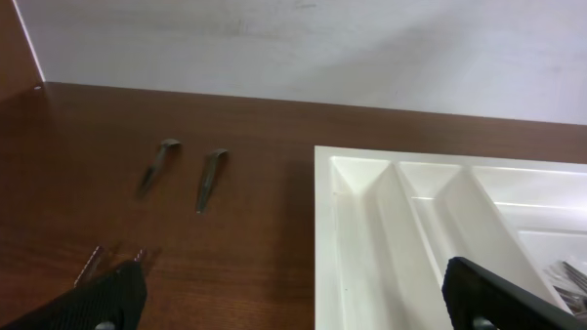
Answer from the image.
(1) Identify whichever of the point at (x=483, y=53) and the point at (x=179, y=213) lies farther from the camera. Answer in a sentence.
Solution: I'd go with the point at (x=483, y=53).
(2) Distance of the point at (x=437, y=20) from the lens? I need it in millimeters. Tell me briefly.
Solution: Around 520 millimetres.
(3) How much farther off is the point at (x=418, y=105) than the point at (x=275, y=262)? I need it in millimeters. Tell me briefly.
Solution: 305 millimetres farther.
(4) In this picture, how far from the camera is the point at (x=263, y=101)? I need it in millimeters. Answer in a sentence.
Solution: It's 610 millimetres away.
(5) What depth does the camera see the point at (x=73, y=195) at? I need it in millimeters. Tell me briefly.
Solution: 360 millimetres.
